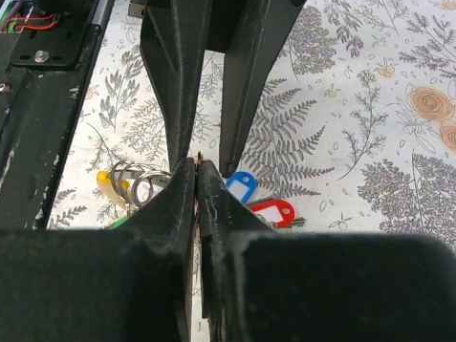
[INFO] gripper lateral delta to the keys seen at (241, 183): right: 3 cm
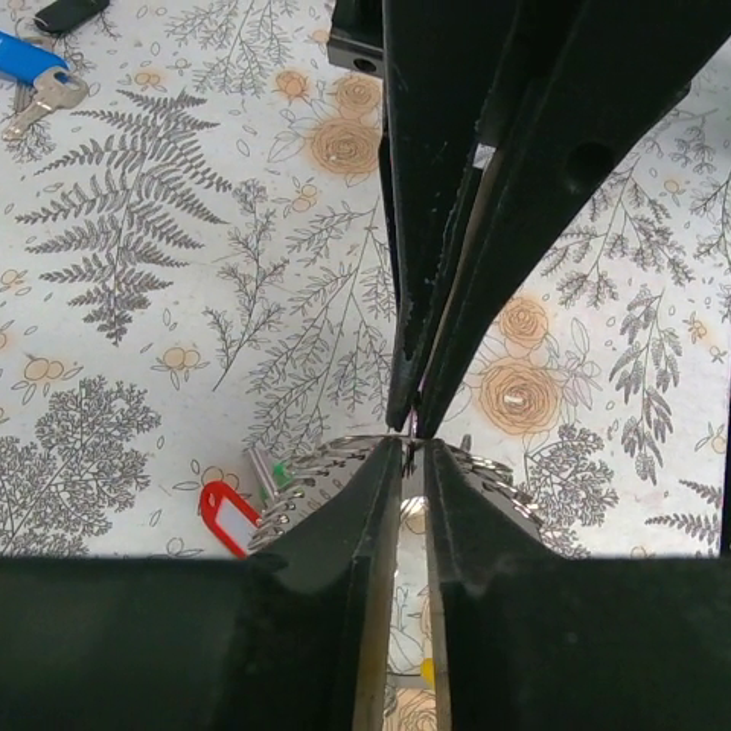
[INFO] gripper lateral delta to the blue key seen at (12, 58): left: 22 cm
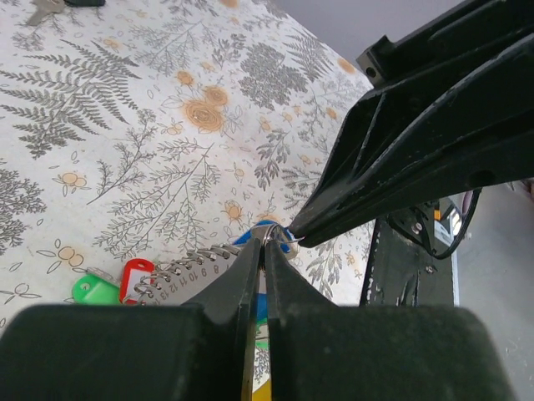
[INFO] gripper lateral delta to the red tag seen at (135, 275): left: 9 cm
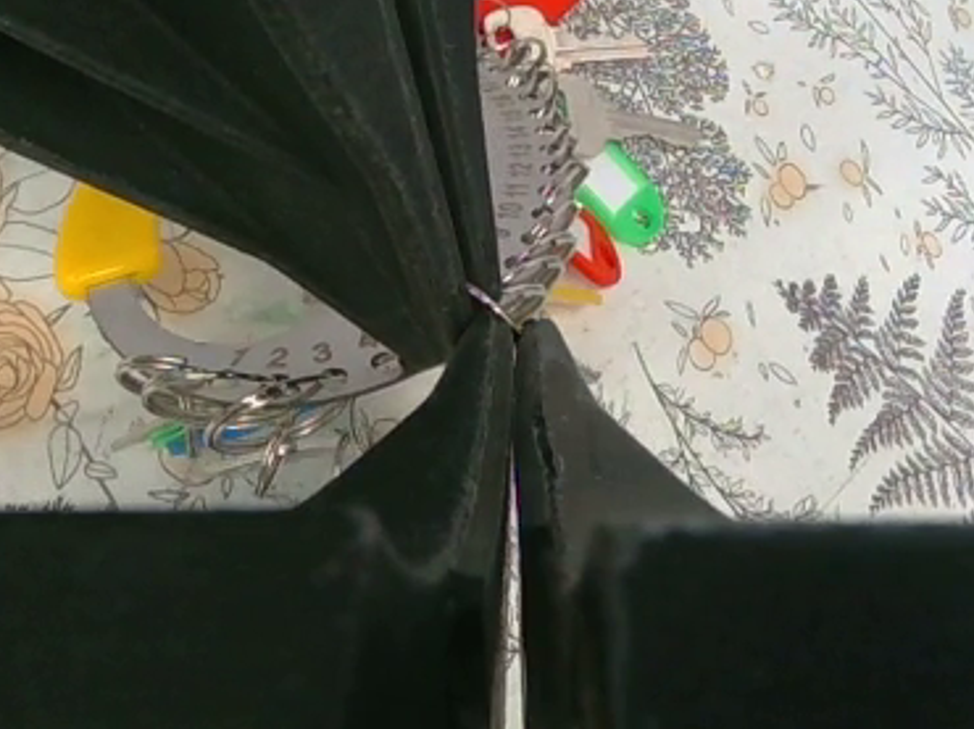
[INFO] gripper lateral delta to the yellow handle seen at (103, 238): left: 7 cm
